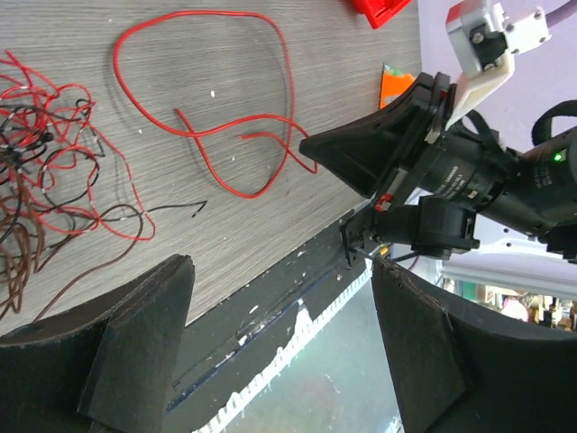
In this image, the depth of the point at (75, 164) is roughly 9.4 in.
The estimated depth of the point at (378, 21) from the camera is 18.1 in.
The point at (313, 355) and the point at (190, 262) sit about 14.6 in from each other.
